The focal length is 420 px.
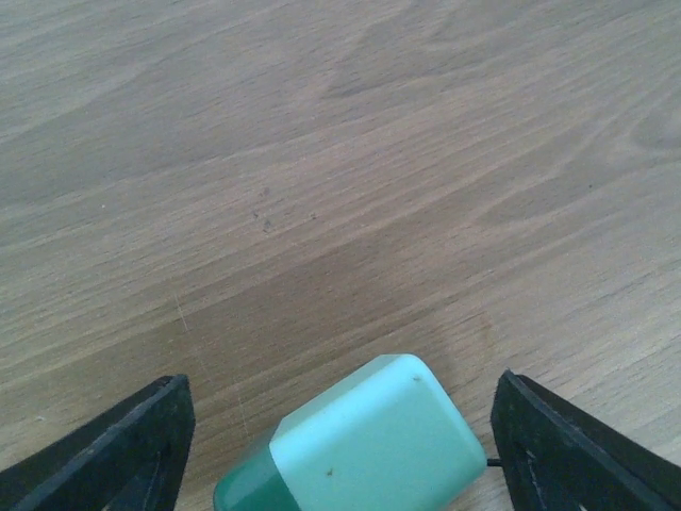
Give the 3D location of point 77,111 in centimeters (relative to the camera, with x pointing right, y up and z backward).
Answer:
(-8.2, 4.5, -12.7)

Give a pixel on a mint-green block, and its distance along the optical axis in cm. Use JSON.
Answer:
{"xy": [372, 442], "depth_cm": 7.1}

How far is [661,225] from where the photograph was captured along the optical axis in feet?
0.42

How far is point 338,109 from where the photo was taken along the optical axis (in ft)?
0.43

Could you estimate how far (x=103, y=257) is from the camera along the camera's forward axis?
0.386 feet

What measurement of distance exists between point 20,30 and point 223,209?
9.0cm

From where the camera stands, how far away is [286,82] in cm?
13.2

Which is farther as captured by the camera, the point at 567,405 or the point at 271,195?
the point at 271,195

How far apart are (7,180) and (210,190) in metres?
0.06

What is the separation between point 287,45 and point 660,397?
0.504 ft

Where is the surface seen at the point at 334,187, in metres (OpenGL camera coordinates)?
(-0.002, 0.021, -0.125)

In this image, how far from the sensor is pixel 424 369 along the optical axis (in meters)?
0.08

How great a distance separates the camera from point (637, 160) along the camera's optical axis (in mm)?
132

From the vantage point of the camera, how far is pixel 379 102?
0.433ft

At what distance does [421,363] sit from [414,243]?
0.166ft

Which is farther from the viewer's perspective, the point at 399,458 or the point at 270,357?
the point at 270,357

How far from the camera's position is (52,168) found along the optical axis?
0.402ft

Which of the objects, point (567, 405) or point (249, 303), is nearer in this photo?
point (567, 405)
